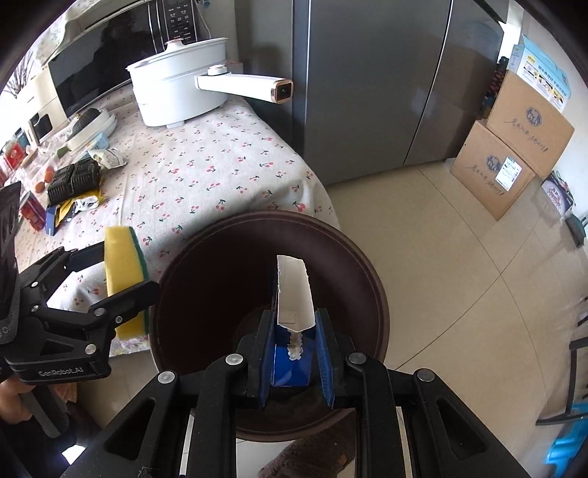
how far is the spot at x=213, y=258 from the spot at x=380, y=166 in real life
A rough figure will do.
0.61 m
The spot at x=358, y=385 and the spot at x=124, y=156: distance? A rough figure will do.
0.51 m
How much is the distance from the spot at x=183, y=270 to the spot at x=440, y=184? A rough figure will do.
0.92 m
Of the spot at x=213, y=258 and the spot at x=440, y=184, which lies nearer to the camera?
The spot at x=213, y=258
